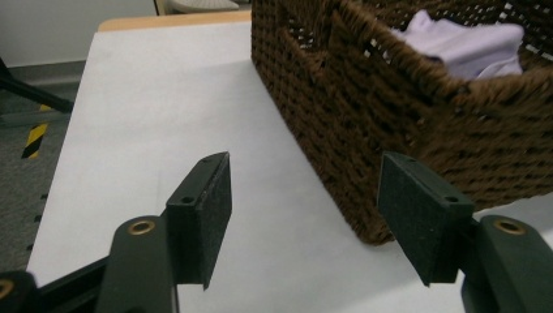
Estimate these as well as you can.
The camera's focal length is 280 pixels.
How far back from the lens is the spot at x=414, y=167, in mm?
86mm
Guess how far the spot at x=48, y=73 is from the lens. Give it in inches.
52.2in
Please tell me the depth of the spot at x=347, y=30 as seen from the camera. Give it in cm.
13.8cm
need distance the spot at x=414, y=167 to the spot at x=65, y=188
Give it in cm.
22.2cm
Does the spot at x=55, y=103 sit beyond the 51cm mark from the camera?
yep
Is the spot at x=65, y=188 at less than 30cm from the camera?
yep
